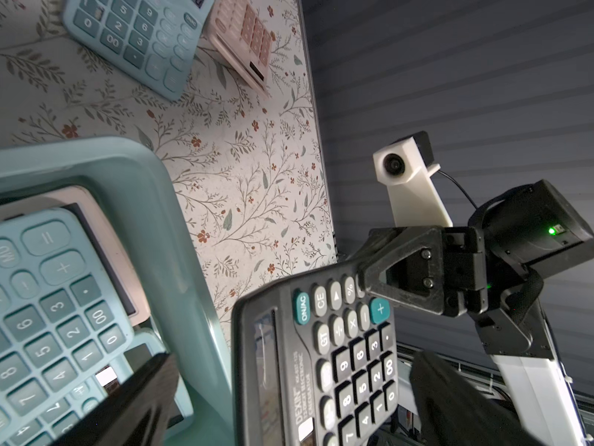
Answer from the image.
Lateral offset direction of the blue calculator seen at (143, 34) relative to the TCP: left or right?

left

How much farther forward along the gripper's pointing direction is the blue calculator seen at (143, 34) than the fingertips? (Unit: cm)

27.5

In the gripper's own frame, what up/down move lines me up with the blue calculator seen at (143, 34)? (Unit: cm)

up: 13.7

